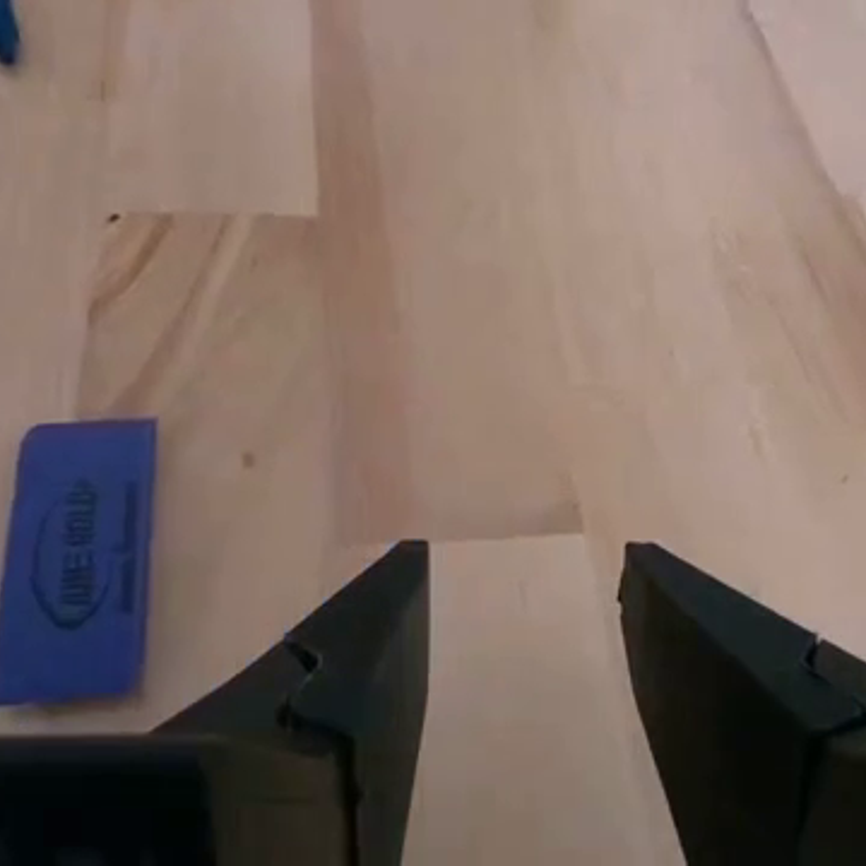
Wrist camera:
to reach the blue eraser at x=68, y=645 do the jaws go right? Answer yes or no.
no

In the wrist camera's image, what's the vertical gap between the blue eraser at x=68, y=645 and the gripper's pointing direction in m? Number only. Use signs: + is down.
0.015

